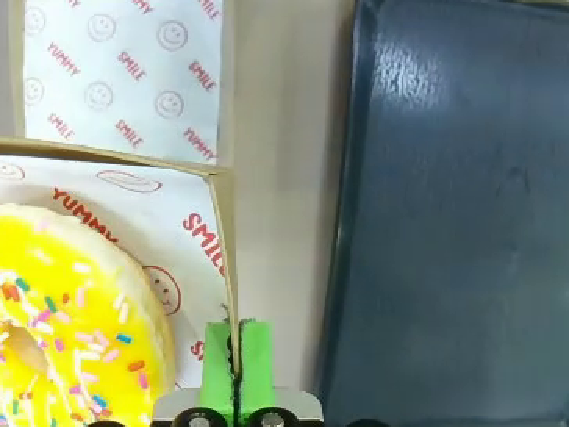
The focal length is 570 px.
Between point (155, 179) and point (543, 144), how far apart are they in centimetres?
31.5

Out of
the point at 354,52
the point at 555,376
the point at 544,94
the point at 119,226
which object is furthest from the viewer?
the point at 555,376

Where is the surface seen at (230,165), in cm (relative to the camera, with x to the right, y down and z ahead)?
(-3.4, -3.1, 35.7)

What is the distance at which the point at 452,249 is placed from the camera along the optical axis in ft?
1.278

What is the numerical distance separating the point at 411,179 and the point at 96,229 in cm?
26.6

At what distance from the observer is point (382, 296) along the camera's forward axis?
0.401 m

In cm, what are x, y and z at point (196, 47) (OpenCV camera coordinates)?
(-5.2, -10.0, 32.9)

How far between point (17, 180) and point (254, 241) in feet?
0.834

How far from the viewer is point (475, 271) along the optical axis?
0.398m

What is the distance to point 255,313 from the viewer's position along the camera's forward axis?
0.404m

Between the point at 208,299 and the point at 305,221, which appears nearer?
the point at 208,299

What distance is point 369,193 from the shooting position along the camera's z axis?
36.9 centimetres

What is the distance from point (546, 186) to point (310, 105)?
0.180 meters

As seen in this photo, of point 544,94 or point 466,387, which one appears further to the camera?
point 466,387

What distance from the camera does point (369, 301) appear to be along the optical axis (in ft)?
1.317

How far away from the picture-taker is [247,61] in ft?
1.104

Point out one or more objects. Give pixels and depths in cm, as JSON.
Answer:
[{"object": "yellow donut", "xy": [46, 324], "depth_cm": 14.3}]

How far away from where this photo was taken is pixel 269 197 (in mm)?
370
